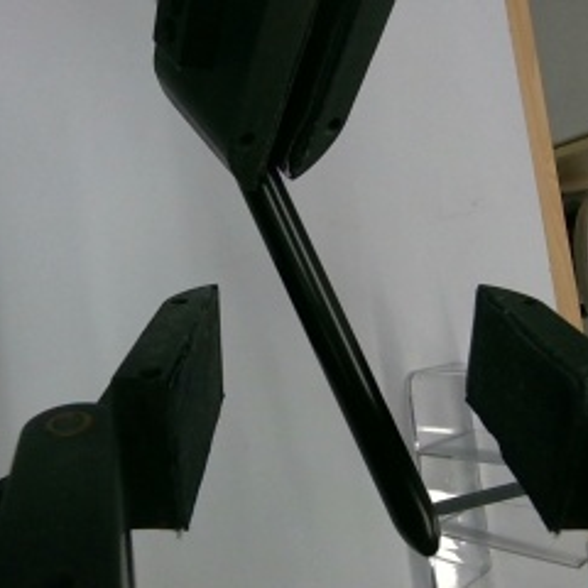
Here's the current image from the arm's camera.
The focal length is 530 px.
true length of the brush handle at [324, 322] (millimetres) ... 68
